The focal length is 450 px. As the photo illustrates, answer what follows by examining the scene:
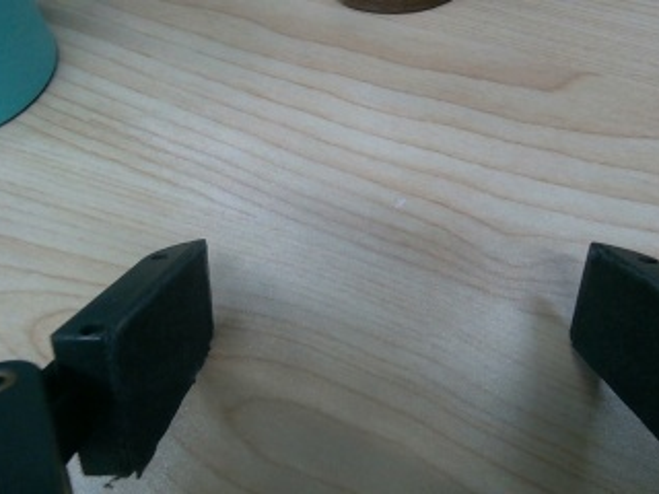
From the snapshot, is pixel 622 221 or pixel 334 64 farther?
pixel 334 64

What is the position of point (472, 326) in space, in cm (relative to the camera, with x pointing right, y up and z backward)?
(3.3, -1.8, -10.3)

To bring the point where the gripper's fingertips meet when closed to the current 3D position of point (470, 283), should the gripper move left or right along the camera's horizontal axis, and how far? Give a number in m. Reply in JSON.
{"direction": "right", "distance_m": 0.021}

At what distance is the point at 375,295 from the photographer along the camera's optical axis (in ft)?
0.35

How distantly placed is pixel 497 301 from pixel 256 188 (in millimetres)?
69

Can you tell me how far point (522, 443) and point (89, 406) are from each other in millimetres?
80

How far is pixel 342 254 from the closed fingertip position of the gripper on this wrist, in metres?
0.01

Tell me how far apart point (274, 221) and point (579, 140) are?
9.0 centimetres

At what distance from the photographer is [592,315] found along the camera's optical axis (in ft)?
0.27

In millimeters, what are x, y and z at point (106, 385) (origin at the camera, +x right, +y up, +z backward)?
(-30, -19, -61)

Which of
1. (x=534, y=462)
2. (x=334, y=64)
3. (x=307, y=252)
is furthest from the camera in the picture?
(x=334, y=64)

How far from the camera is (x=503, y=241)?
0.367 feet

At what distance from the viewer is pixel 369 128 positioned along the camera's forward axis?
0.13 metres

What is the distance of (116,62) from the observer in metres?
0.15

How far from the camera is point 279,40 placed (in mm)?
149

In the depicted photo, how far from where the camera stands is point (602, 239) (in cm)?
11.1

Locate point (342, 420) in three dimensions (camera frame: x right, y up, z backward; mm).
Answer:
(3, -37, -95)

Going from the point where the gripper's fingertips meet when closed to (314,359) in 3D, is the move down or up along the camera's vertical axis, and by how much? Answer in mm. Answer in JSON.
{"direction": "down", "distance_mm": 19}

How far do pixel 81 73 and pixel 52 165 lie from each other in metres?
0.04

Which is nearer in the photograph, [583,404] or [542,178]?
[583,404]

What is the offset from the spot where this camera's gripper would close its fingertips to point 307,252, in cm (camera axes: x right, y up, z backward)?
(-1.9, 0.5, -0.1)

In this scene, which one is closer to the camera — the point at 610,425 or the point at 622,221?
the point at 610,425

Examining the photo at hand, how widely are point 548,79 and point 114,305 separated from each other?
5.38 inches

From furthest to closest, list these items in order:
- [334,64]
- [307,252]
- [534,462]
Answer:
[334,64] → [307,252] → [534,462]

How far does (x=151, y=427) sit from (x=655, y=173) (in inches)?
5.37

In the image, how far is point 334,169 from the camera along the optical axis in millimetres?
124

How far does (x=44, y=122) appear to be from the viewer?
0.14 meters
